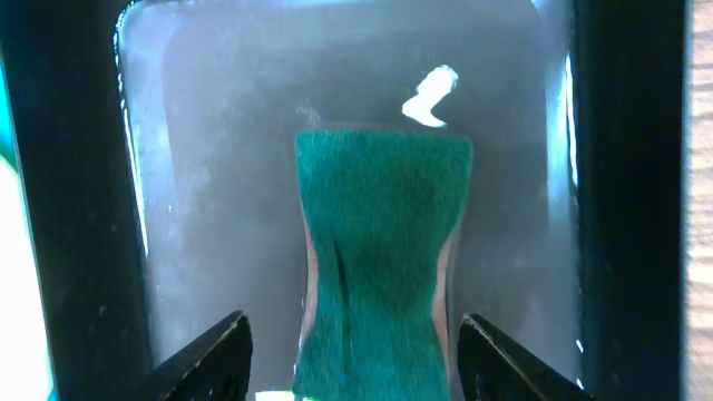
TCP to the green sponge along tool axis: 0.03 m
gripper line to the green sponge, vertical (wrist cam): 0.03 m up
sideways alignment to the green sponge: 0.01 m to the right
